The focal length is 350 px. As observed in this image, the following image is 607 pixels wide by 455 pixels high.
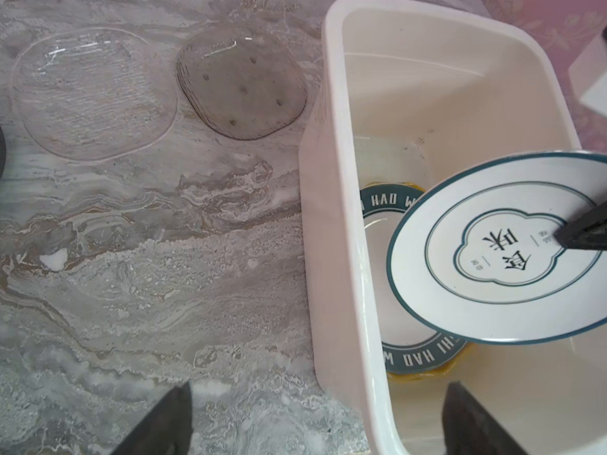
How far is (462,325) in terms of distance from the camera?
0.281 m

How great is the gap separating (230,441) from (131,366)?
4.27 inches

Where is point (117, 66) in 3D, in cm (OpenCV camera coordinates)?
(-20.7, -17.0, 39.3)

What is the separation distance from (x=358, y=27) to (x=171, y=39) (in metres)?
0.250

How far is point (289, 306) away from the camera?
0.376 m

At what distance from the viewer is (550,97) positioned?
0.310 meters

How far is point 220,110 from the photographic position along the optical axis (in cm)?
41.3

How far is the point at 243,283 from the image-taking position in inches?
14.53

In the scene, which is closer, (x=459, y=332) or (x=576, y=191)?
(x=576, y=191)

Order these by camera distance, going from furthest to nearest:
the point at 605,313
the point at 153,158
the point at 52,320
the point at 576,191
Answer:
the point at 153,158
the point at 52,320
the point at 605,313
the point at 576,191

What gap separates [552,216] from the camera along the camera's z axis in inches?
8.90

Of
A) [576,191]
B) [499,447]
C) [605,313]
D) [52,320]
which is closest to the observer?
[499,447]

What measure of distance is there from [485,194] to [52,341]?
1.190 ft

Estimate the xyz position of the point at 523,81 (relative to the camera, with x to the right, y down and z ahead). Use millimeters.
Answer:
(219, -137, 334)

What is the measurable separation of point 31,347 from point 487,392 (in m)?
0.401

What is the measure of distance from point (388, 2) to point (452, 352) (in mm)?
310

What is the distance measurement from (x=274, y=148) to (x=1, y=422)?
1.084 feet

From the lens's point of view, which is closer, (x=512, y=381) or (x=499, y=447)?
(x=499, y=447)

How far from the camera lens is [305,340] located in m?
0.371

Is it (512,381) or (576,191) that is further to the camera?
(512,381)

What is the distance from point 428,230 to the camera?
0.250 m

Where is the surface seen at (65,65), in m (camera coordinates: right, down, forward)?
(-0.255, -0.164, 0.379)

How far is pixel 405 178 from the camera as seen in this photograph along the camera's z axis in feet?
1.503
